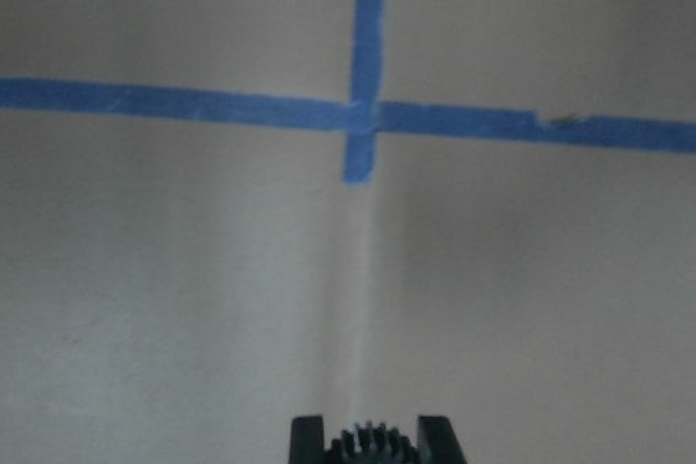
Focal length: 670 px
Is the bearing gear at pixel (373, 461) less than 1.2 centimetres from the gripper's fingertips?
no
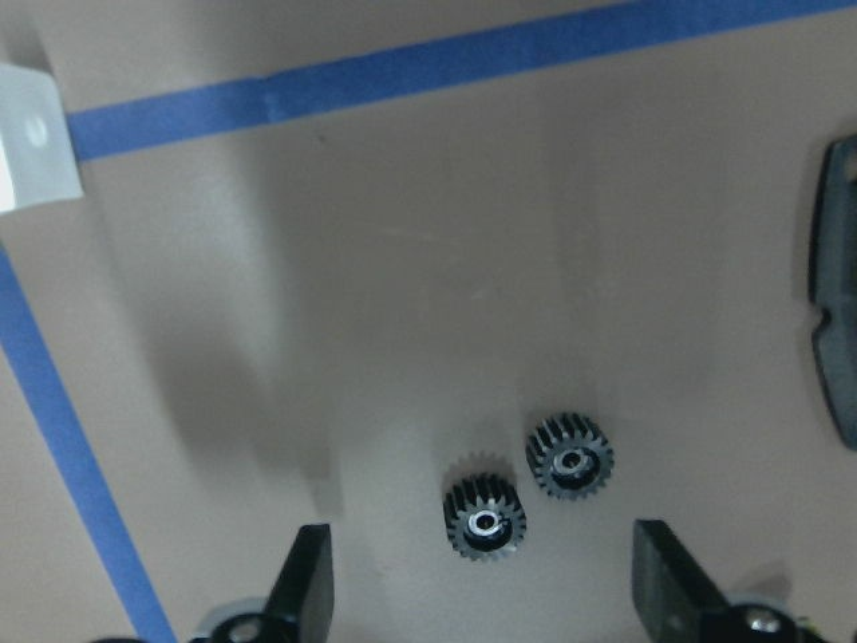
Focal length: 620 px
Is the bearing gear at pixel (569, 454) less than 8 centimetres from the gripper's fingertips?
yes
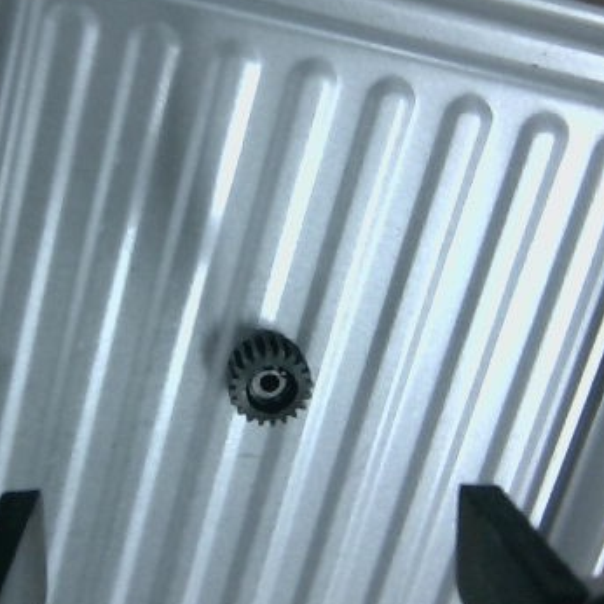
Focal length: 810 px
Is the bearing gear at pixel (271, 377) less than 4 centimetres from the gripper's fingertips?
no
